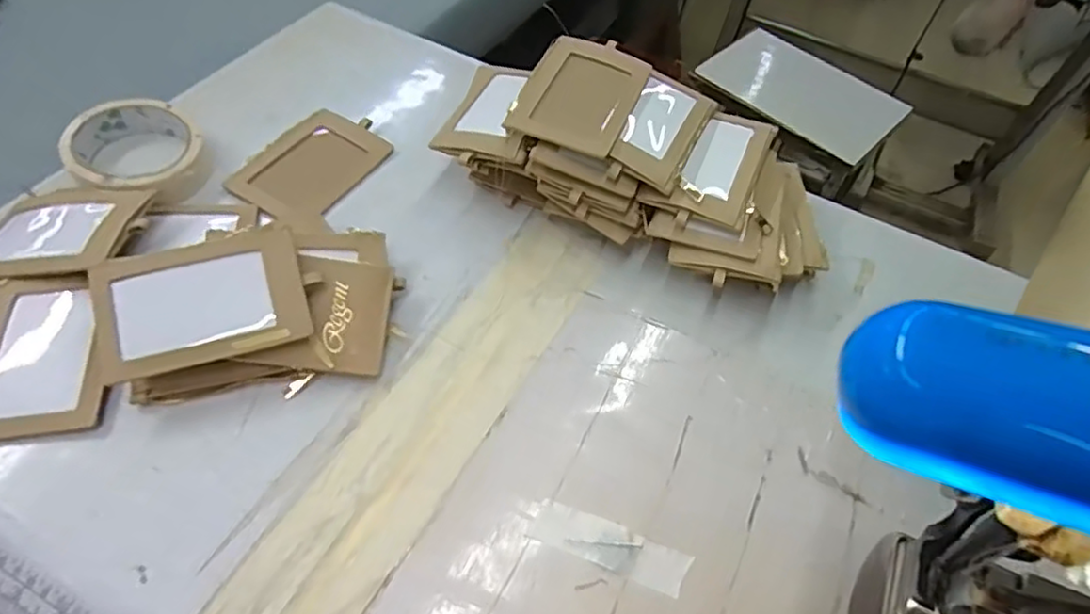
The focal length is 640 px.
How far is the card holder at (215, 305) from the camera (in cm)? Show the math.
Opposite edges: (95, 326), (302, 281)
Real span: about 12.4 cm
Span in pixels = sqrt((302 - 95)^2 + (326 - 281)^2) = 212 px
Distance = focal length * real span / span in pixels = 640 * 12.4 / 212 = 37.4 cm
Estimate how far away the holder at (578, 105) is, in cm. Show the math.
Opposite edges: (614, 43), (561, 146)
Real span: about 8.4 cm
Span in pixels = sqrt((614 - 561)^2 + (146 - 43)^2) = 116 px
Distance = focal length * real span / span in pixels = 640 * 8.4 / 116 = 46.3 cm
